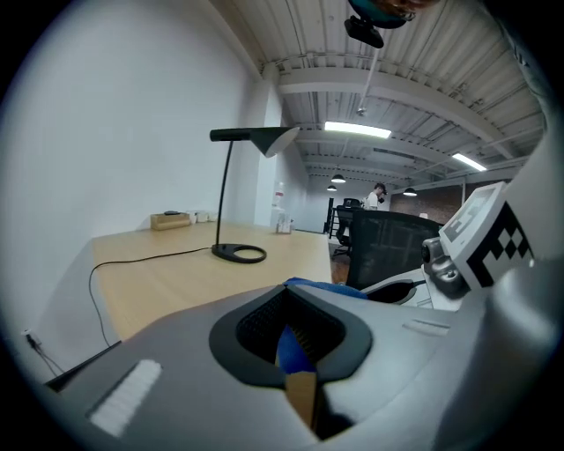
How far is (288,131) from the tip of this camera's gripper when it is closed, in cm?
43.0

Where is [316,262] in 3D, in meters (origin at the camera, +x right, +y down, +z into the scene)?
(0.126, 0.154, 0.472)

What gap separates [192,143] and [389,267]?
4.754ft

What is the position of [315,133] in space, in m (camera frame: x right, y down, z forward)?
(0.873, -2.318, 3.069)

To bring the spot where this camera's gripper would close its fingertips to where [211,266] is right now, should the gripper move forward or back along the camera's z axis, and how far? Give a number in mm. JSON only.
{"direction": "forward", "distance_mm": 249}

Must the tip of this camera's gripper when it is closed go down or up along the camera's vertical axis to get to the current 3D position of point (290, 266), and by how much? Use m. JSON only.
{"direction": "down", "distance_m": 0.096}

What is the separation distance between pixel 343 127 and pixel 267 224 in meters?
2.092

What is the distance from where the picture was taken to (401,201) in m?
3.800

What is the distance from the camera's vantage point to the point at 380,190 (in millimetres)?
2310

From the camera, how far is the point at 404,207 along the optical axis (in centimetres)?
372.8

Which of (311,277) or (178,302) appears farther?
(311,277)

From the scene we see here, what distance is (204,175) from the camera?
1001mm

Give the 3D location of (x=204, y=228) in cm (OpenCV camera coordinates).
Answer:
(-50.3, 4.7, 78.8)

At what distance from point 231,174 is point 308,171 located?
3.956 metres

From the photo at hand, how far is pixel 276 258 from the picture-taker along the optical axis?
0.478m

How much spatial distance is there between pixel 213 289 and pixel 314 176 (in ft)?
16.262

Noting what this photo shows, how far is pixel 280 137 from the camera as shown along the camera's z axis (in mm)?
379

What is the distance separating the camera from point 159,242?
0.445 m

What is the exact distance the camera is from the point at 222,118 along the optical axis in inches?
39.83

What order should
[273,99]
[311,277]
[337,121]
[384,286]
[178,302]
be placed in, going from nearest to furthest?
[384,286] → [178,302] → [311,277] → [273,99] → [337,121]

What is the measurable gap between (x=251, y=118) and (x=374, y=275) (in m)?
1.842

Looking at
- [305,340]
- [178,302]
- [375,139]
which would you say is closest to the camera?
[305,340]

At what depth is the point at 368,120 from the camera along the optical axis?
2163 millimetres

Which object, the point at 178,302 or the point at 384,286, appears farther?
the point at 178,302

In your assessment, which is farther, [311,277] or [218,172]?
[218,172]

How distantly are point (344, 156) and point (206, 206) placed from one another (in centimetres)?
467.2

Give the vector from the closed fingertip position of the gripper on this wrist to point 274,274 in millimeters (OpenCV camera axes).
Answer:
(-31, 99, 256)
